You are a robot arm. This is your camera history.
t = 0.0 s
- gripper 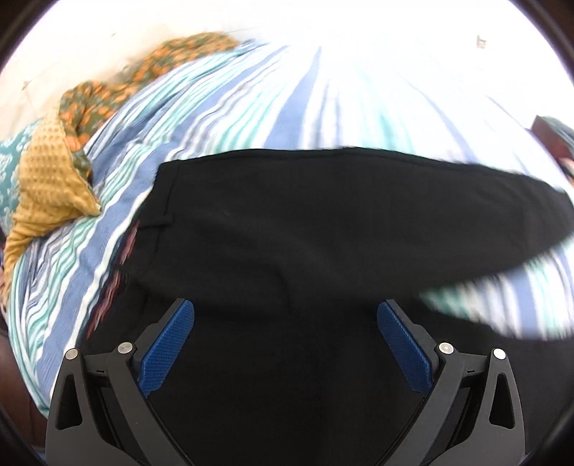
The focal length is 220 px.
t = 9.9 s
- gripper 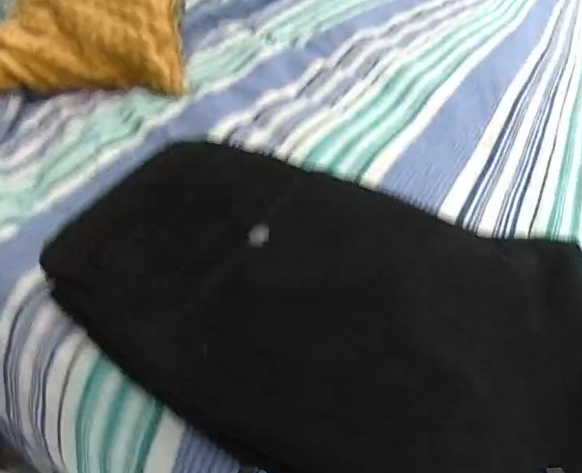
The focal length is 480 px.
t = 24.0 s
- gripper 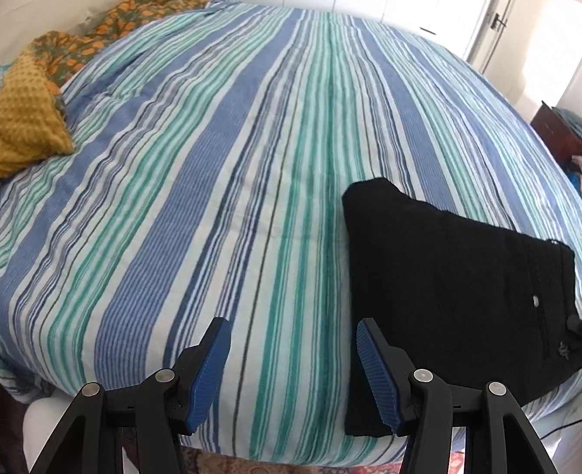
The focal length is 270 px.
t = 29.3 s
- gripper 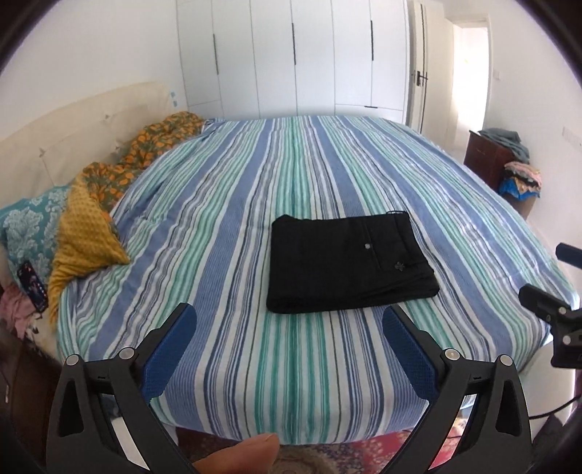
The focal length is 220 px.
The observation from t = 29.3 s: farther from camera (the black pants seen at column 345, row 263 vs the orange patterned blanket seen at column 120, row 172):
the orange patterned blanket
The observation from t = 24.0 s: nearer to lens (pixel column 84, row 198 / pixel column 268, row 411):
pixel column 268, row 411
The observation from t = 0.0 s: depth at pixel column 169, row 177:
9.9in
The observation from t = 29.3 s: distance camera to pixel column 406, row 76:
68.4in
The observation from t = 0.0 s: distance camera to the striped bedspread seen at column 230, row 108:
14.9in
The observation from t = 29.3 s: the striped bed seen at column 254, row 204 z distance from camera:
24.7in
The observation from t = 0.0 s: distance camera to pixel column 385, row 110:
13.8in
